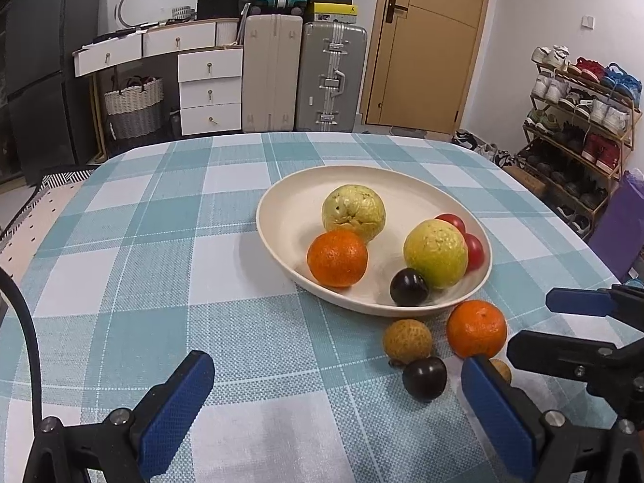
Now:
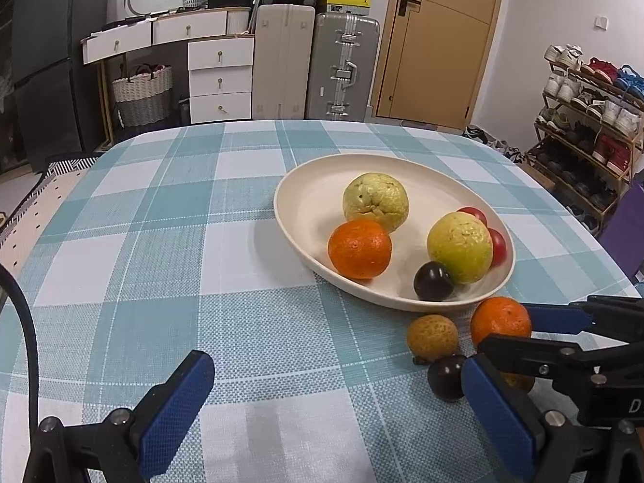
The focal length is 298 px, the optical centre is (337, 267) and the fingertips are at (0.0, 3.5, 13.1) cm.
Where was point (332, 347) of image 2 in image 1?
[311, 352]
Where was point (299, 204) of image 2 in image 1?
[281, 216]
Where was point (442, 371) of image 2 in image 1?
[416, 373]
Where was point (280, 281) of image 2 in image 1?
[263, 290]
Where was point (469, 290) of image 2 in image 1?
[447, 294]
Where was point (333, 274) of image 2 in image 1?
[310, 283]
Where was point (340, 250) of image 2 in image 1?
[318, 260]
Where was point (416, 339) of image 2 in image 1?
[390, 343]
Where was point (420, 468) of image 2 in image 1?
[396, 466]
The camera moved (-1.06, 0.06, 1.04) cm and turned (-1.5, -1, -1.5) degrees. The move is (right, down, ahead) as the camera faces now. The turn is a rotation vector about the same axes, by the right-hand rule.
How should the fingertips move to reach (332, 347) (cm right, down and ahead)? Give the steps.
Same point in image 1: (311, 352)
Lens distortion: small
Without the rotation = (311, 352) rotated by (1.5, 1, 1.5) degrees = (314, 343)
Disparity in x = 314 - 332 = -18 px
Pixels from centre = 314 - 337 = -23 px
Depth = (focal length × move right - pixels from centre × move ahead) / disparity = (298 × (-1.06) - (-23) × 1.04) / (-18) = (-315.88 - (-23.92)) / (-18) = -291.96 / (-18) = 16.2 cm
Right of the camera ≈ -0.3 cm
Down from the camera ≈ 4.5 cm
From the fingertips = (right, down, depth) - fingertips = (-0.3, 4.5, 16.2) - (0.0, 3.5, 13.1) = (-0.3, 1.0, 3.1) cm
Would closing now pinch that exact spot? no
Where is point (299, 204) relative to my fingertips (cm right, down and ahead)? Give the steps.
Same point in image 1: (281, 216)
Lens distortion: too large to triangulate
Depth ≈ 24.4 cm
Right of the camera = (x - centre x) × depth / focal length = (299 - 337) × 24.4 / 298 = -3.1 cm
Down from the camera = (y - centre y) × depth / focal length = (204 - 267) × 24.4 / 298 = -5.2 cm
From the fingertips = (right, down, depth) - fingertips = (-3.1, -5.2, 24.4) - (0.0, 3.5, 13.1) = (-3.1, -8.7, 11.3) cm
Would closing now pinch that exact spot? no
